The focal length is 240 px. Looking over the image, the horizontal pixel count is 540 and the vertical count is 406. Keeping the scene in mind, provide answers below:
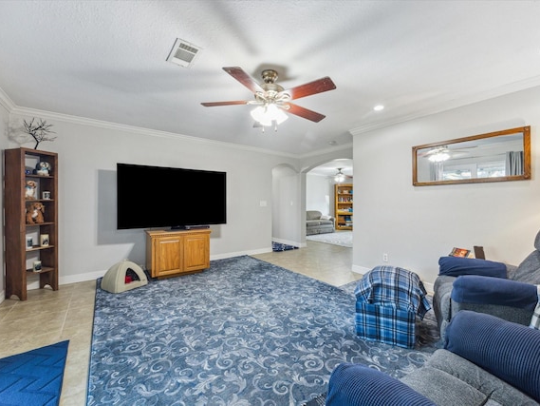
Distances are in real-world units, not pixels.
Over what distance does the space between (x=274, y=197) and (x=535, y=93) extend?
5850 mm

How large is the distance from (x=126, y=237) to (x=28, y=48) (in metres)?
2.77

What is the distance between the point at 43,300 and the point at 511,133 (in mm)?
5715

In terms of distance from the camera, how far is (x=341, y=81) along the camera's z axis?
8.35 ft

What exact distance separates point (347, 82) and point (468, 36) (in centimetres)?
99

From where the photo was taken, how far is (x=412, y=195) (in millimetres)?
3456

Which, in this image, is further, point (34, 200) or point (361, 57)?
point (34, 200)

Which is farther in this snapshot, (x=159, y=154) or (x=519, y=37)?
(x=159, y=154)

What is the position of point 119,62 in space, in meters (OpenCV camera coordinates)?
(-1.37, -1.28, 2.22)

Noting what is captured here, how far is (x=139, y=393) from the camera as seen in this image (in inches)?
62.2

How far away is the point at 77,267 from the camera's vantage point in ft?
12.0

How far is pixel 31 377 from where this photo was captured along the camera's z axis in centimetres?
172

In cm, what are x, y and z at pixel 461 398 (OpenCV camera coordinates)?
(73, 74, 92)

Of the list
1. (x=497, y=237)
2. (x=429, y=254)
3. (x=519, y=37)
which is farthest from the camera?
(x=429, y=254)

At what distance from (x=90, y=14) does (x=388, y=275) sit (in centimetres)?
307

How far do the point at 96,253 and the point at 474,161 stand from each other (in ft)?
17.6

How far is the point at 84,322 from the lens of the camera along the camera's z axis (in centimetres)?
248

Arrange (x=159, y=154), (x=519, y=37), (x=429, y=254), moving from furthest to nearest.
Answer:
(x=159, y=154)
(x=429, y=254)
(x=519, y=37)

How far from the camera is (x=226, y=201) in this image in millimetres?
5033

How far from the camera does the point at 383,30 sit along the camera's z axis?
5.93ft

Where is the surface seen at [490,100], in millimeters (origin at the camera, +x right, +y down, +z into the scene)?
(2516, -1172, 2787)

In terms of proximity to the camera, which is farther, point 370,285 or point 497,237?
point 497,237

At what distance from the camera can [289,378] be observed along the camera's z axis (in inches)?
67.1
